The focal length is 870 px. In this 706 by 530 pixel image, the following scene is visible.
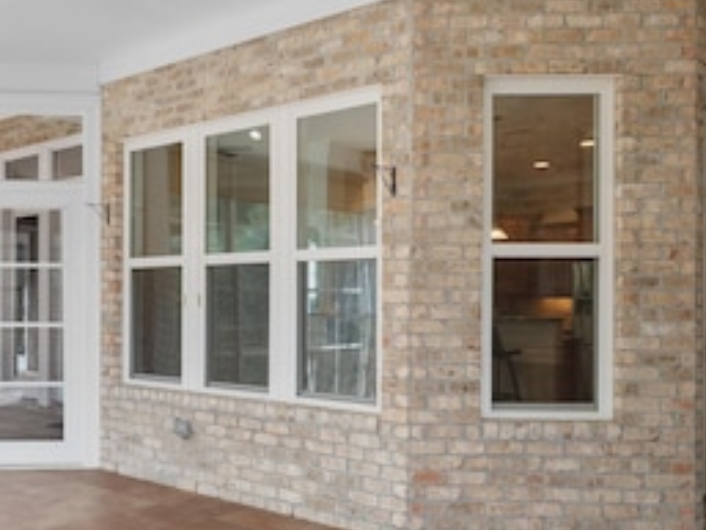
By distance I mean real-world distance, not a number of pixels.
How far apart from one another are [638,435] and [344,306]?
1.69 meters

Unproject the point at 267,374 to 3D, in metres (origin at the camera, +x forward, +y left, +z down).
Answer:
(5.53, 0.56, 0.71)

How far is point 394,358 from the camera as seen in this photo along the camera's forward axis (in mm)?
4886

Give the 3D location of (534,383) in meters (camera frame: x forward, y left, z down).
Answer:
(5.03, -0.95, 0.65)

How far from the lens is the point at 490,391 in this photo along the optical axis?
195 inches

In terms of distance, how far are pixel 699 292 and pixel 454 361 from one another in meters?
1.35

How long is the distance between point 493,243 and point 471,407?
2.98ft

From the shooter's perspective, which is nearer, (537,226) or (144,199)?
(537,226)

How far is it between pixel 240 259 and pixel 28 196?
1.87 meters

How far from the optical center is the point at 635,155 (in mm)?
5046

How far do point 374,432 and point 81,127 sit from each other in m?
3.32

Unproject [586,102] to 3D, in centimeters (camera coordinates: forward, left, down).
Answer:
(514, -122, -88)

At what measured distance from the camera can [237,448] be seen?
5.57 metres

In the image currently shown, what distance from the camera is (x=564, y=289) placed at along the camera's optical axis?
5.09m

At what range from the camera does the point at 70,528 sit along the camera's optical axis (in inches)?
183

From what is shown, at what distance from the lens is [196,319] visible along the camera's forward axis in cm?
583

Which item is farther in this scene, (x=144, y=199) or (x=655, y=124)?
(x=144, y=199)

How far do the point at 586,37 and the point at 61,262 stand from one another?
382cm

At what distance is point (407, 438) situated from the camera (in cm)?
481

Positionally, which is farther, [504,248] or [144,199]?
[144,199]

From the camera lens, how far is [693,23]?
508cm
